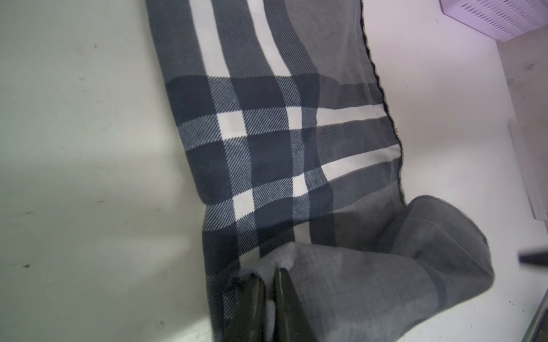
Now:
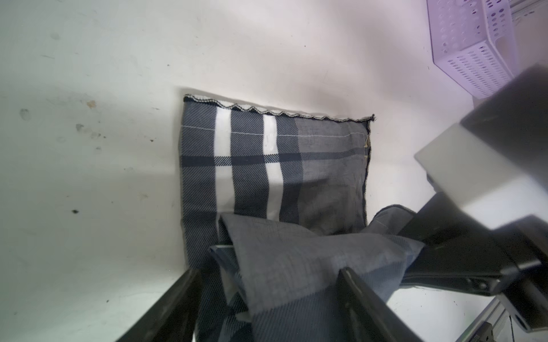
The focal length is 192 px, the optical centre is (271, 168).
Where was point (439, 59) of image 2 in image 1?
[449, 6]
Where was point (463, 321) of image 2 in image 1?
[524, 320]
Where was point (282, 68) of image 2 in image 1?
hidden
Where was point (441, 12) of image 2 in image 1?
out of view
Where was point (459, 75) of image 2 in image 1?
[476, 20]
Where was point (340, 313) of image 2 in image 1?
moved
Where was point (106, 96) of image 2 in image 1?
out of view
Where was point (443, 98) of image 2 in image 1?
[460, 54]
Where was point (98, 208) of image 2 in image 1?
out of view
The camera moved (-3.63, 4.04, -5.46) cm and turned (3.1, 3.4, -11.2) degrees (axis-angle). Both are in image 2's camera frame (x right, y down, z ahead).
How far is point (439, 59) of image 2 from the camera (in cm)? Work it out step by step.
Same point in image 1: (449, 6)
Lens distortion: small, but non-square pixels can throw off triangulation
Depth by eye ≈ 40.3 cm
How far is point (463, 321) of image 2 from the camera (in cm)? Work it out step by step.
Same point in image 1: (524, 320)
Lens distortion: small, but non-square pixels can throw off triangulation
Depth by eye ≈ 37.0 cm
